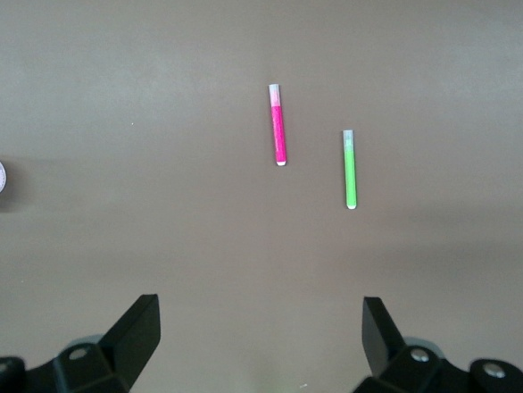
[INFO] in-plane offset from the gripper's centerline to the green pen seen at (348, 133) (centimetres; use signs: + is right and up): (12, 9)
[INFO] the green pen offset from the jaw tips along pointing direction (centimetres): 42
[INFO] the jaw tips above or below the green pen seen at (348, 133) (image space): below
